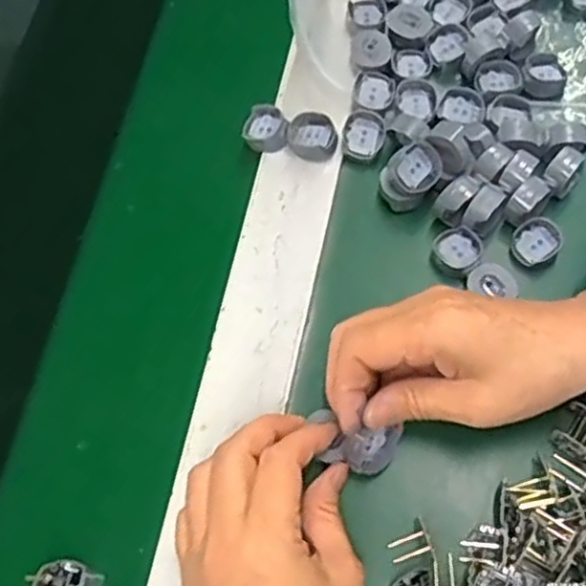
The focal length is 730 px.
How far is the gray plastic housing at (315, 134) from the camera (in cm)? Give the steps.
Opposite edges: (286, 137), (338, 137)
Actual span ~ 3.1 cm
Apparent span = 338 - 286 = 52 px
Distance from the camera = focal length * actual span / apparent span = 730 * 3.1 / 52 = 43.5 cm
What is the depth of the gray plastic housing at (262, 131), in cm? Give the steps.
Opposite edges: (265, 104), (265, 152)
Actual span ~ 3.0 cm
Apparent span = 152 - 104 = 48 px
Distance from the camera = focal length * actual span / apparent span = 730 * 3.0 / 48 = 45.6 cm
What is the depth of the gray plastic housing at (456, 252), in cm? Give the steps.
Opposite edges: (431, 252), (482, 252)
Actual span ~ 2.9 cm
Apparent span = 482 - 431 = 51 px
Distance from the camera = focal length * actual span / apparent span = 730 * 2.9 / 51 = 41.5 cm
